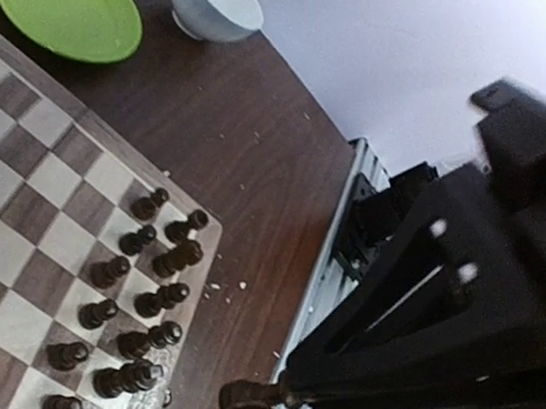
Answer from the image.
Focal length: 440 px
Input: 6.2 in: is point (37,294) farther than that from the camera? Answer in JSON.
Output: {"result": true}
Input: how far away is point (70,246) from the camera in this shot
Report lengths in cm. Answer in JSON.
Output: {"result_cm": 24.1}
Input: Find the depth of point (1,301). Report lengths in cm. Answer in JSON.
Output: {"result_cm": 19.4}
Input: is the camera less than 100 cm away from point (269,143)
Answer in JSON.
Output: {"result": true}
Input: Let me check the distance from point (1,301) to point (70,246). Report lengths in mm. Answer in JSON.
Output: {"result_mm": 57}
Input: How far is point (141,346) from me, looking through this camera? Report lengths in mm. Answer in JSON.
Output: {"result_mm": 232}
